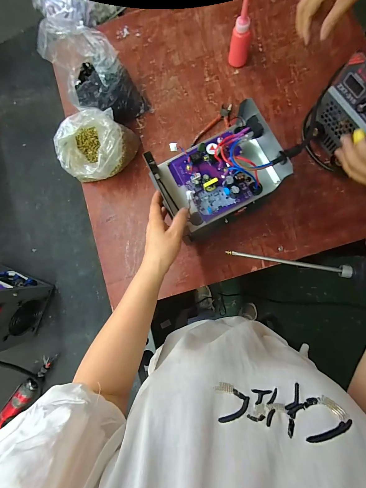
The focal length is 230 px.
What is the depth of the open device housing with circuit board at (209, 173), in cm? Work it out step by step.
Opposite edges: (163, 200), (277, 139)
Physical size: about 23.4 cm
Size in the image = sqrt((277 - 163)^2 + (200 - 139)^2) = 129 px
Distance from the camera = focal length * physical size / size in the image = 230 * 23.4 / 129 = 41.7 cm
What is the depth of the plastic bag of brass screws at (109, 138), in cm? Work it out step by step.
Opposite edges: (53, 143), (140, 143)
Physical size: about 20.5 cm
Size in the image = 140 - 53 = 87 px
Distance from the camera = focal length * physical size / size in the image = 230 * 20.5 / 87 = 54.2 cm
